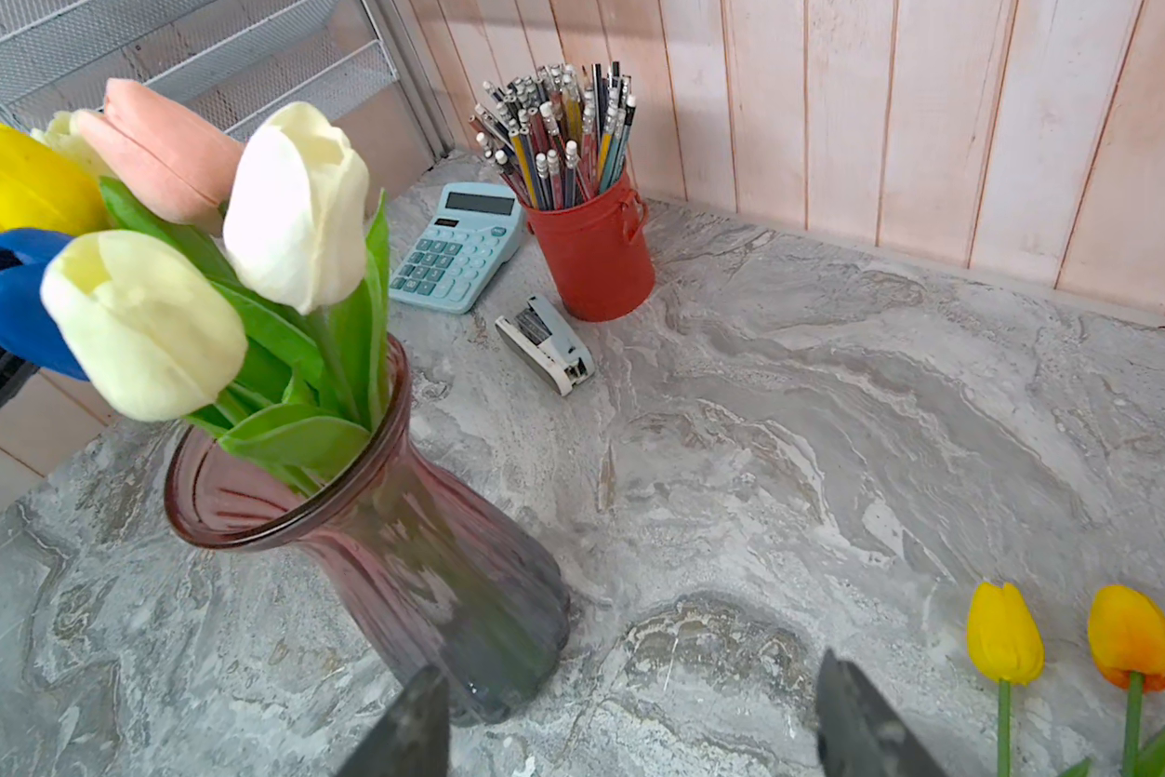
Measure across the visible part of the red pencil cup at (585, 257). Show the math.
Physical size ≈ 8.5 cm
Opposite edges: (549, 268), (645, 241)
Apparent size = √((645 − 549)² + (268 − 241)²) = 100 px
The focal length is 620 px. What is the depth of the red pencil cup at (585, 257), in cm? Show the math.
Distance from the camera = focal length × physical size ÷ apparent size = 620 × 8.5 ÷ 100 = 52.7 cm
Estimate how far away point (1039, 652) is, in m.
0.30
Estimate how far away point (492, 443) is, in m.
0.51
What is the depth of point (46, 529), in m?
0.57
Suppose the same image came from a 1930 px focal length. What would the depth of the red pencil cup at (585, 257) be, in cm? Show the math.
Distance from the camera = focal length × physical size ÷ apparent size = 1930 × 8.5 ÷ 100 = 164.1 cm
